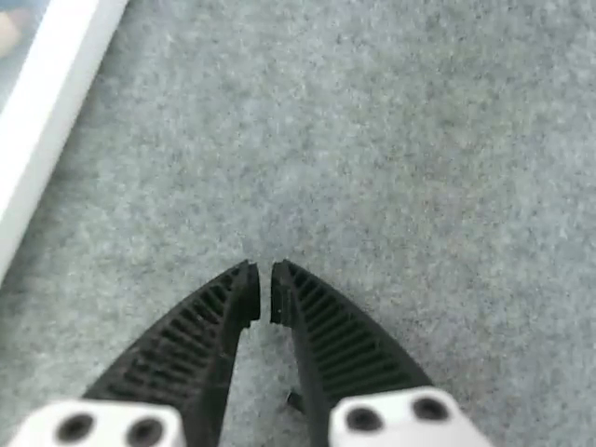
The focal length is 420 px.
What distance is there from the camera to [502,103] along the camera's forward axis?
149 millimetres

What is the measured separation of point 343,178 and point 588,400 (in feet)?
0.376

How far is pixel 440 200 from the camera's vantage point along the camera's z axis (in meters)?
0.144

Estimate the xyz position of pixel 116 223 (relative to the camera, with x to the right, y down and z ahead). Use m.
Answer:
(-0.055, 0.001, 0.132)

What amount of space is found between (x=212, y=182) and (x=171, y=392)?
0.071 metres

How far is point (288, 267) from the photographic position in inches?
5.01

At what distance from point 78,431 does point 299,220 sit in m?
0.085

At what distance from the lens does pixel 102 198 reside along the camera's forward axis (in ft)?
0.434

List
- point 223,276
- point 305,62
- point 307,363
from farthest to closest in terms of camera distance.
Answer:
point 305,62 → point 223,276 → point 307,363

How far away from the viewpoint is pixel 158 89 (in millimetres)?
136

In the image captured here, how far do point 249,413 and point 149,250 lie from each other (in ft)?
0.197

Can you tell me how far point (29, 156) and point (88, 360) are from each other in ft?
0.205

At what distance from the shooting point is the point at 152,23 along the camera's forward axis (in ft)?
0.451

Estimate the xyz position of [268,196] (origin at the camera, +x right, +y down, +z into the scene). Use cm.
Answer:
(-0.8, -0.7, 13.8)

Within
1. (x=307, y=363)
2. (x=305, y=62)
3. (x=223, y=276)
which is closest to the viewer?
(x=307, y=363)

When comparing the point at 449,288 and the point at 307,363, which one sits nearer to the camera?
the point at 307,363

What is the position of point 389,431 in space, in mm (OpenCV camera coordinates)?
(16, 35, 70)

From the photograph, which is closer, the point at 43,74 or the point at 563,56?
the point at 43,74

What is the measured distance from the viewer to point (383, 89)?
0.144 metres

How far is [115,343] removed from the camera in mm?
130

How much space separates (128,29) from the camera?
137 millimetres

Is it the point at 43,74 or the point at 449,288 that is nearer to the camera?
the point at 43,74
